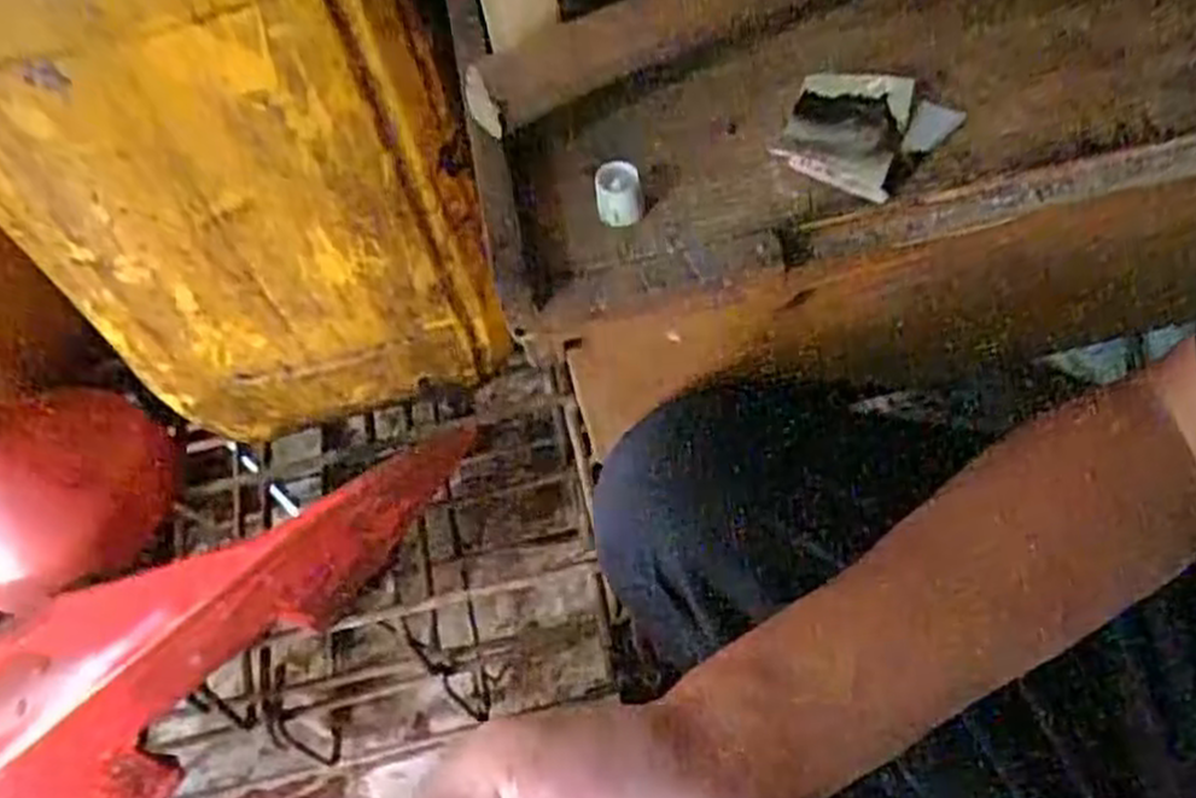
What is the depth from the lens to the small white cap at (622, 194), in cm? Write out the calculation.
Edge pixels: (618, 160), (618, 228)
Real size across the line of sight ≈ 2.5 cm
Size in the image = 228 - 160 = 68 px
Focal length ≈ 960 px
Distance = focal length × real size / size in the image = 960 × 2.5 / 68 = 35.3 cm
